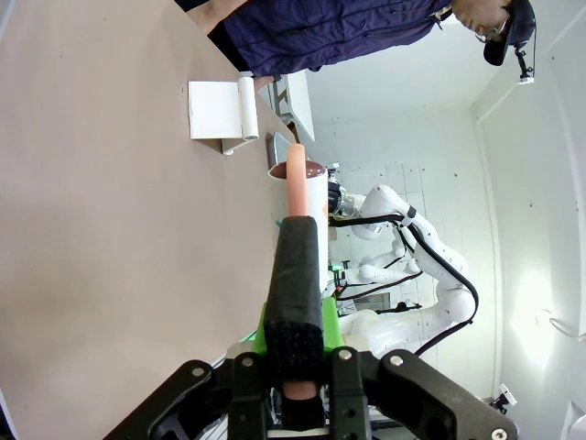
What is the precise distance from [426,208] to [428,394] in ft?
13.45

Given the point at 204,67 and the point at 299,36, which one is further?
the point at 299,36

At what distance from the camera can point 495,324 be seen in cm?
348.0

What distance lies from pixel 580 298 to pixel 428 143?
2.71 m

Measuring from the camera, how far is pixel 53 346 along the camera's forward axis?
21.2 cm

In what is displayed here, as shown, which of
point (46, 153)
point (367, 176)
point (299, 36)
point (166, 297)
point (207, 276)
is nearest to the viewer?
point (46, 153)

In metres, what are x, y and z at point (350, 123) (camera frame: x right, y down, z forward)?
(0.671, -1.509, 4.175)

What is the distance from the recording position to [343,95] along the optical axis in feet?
12.06

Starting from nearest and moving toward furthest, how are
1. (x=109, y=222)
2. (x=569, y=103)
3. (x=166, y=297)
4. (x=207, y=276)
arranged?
(x=109, y=222), (x=166, y=297), (x=207, y=276), (x=569, y=103)

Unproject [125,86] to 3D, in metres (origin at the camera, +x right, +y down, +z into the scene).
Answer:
(-0.210, -0.182, 0.334)

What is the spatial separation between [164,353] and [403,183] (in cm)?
397.3

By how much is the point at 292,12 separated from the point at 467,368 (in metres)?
4.27

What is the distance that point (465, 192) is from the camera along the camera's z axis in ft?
12.03

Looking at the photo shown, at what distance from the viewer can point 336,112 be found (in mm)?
4093

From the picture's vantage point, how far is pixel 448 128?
372.1 centimetres

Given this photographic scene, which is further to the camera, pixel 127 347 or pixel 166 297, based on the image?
pixel 166 297

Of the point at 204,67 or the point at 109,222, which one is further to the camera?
the point at 204,67

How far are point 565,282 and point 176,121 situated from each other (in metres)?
2.62

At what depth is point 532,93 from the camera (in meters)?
2.00

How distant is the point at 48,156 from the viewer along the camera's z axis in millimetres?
226

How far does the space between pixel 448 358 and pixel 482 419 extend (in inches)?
171.76

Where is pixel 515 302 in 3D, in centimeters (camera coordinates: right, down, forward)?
(223.1, 67.0, 288.6)

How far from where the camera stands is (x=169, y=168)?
42.8cm
